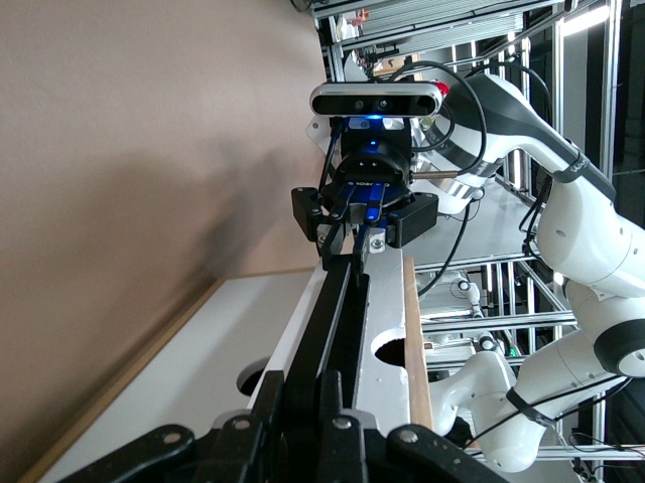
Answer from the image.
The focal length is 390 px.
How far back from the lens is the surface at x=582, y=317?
62.8 cm
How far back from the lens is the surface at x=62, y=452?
22.5 cm
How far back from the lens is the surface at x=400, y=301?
26.7 cm
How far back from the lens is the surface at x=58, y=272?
24.3 cm
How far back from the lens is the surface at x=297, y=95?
91.8 cm
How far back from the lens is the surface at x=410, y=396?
19.9 cm
